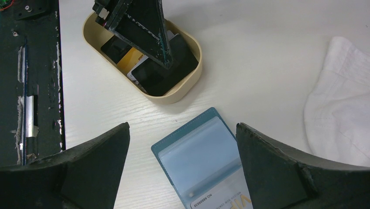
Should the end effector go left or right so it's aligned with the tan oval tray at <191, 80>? right
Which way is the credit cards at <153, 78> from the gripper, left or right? left
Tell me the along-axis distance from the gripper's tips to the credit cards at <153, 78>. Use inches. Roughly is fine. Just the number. 5
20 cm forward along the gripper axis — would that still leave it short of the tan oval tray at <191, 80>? no
